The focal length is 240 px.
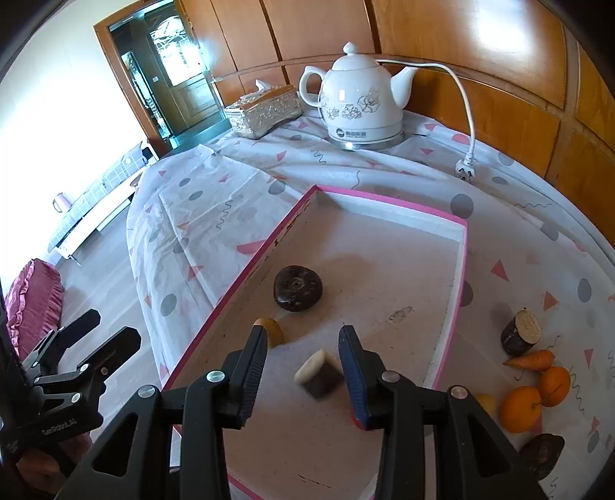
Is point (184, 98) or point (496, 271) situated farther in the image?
point (184, 98)

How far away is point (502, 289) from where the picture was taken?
180mm

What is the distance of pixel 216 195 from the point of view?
1.285 ft

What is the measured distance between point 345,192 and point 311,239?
7.0 cm

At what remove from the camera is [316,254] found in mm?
252

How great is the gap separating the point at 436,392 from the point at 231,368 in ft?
0.259

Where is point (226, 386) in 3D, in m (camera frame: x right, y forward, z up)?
(-0.027, 0.073, -0.041)

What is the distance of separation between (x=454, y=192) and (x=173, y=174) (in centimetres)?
63.0

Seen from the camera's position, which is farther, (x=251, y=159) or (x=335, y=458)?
(x=251, y=159)

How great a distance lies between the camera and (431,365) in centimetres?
15.6

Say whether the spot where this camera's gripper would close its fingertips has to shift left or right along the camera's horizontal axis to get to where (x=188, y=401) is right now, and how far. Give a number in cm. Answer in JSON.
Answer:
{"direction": "left", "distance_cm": 3.7}

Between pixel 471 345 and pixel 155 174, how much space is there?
0.746 metres

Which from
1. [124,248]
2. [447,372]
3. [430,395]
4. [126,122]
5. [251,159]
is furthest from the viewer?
[126,122]

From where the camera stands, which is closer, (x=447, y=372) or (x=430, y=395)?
(x=430, y=395)

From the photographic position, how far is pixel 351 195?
264mm

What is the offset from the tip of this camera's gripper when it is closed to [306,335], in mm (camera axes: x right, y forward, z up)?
(3, 73, -22)

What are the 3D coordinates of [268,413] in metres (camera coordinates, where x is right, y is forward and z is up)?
(-0.028, 0.168, -0.119)

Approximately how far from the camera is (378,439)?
13.7cm

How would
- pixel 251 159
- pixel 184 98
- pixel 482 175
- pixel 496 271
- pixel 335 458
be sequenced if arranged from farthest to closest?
pixel 184 98 > pixel 251 159 > pixel 482 175 > pixel 496 271 > pixel 335 458

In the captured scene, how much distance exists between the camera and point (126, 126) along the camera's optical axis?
163.2 centimetres

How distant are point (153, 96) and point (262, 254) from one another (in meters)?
4.390

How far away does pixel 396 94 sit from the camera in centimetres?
28.8

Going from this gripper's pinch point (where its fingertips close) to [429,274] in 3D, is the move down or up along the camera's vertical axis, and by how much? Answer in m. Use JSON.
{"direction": "up", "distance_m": 0.031}

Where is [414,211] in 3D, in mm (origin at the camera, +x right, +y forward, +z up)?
(120, 229, 61)

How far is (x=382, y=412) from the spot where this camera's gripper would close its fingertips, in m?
0.072

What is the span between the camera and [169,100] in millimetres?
2776

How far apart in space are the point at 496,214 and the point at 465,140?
0.187m
